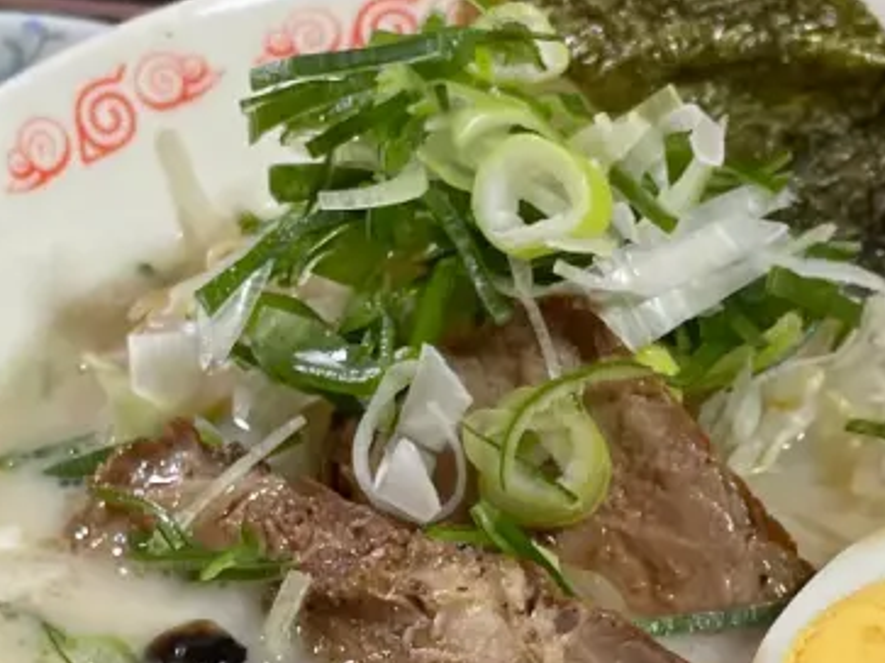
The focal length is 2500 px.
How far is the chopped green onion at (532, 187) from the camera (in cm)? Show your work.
Edges: (470, 195), (612, 195)
Real size ≈ 2.0 cm
Size in pixels = 612 - 470 = 142 px
Distance = focal length * real size / size in pixels = 2500 * 2.0 / 142 = 35.2 cm
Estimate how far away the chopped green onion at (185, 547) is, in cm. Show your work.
Edges: (92, 491), (287, 569)
Real size ≈ 3.0 cm
Size in pixels = sqrt((287 - 92)^2 + (569 - 491)^2) = 210 px
Distance = focal length * real size / size in pixels = 2500 * 3.0 / 210 = 35.7 cm
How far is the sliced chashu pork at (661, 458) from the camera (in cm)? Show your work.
Edges: (504, 326), (733, 613)
Real size ≈ 5.2 cm
Size in pixels = sqrt((733 - 504)^2 + (613 - 326)^2) = 367 px
Distance = focal length * real size / size in pixels = 2500 * 5.2 / 367 = 35.4 cm
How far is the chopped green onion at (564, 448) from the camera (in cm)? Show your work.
Edges: (477, 503), (646, 369)
Real size ≈ 3.0 cm
Size in pixels = sqrt((646 - 477)^2 + (503 - 369)^2) = 216 px
Distance = focal length * real size / size in pixels = 2500 * 3.0 / 216 = 34.7 cm
